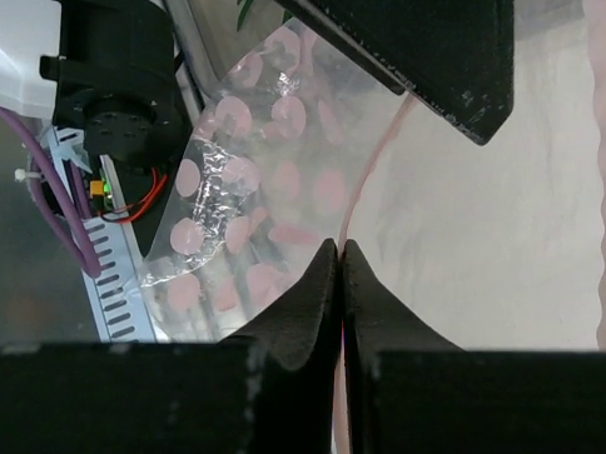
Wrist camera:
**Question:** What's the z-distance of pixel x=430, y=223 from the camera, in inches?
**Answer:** The depth is 16.0 in.

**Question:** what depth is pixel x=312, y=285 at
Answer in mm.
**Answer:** Depth: 125 mm.

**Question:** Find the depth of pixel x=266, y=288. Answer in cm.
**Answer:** Close to 38.6 cm.

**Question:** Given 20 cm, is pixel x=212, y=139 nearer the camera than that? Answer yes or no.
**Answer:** No

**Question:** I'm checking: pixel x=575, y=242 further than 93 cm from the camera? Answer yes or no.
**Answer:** No

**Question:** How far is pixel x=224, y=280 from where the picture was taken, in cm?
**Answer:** Maybe 39.3 cm.

